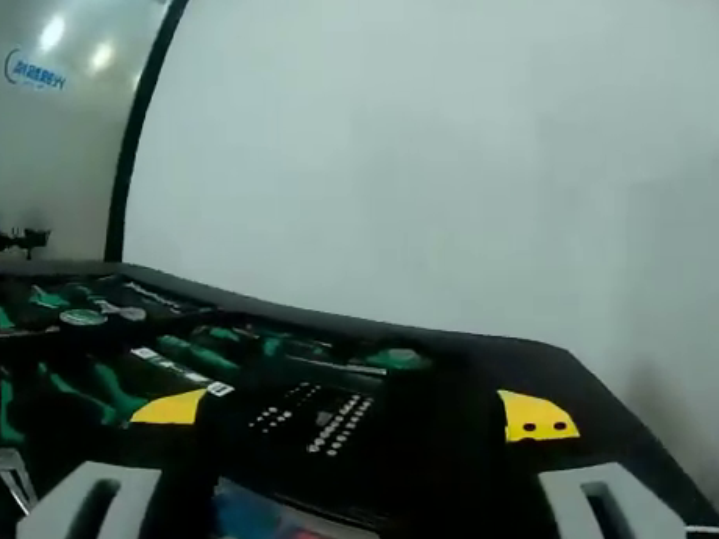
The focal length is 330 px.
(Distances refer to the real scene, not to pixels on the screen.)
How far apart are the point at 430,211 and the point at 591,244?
307 mm

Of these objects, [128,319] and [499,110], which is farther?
[499,110]

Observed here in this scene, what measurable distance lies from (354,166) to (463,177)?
21.2 centimetres

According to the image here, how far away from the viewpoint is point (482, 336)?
20.77 inches

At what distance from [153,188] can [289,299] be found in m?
0.582

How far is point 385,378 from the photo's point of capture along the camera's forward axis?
25.4cm

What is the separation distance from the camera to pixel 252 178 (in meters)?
0.706

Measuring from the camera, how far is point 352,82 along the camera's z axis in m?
0.618

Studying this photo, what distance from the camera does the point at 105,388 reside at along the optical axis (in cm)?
15.0

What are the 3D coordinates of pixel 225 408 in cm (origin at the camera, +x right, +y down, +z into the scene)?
(-7.8, 8.4, 17.3)

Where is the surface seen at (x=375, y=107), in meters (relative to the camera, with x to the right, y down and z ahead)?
(0.034, -0.324, 0.604)

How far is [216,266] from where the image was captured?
0.748 metres

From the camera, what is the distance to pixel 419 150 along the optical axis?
1.904 ft

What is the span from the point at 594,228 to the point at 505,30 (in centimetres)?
43.6

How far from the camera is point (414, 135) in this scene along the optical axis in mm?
581

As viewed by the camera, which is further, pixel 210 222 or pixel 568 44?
pixel 210 222

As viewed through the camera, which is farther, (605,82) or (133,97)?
(133,97)
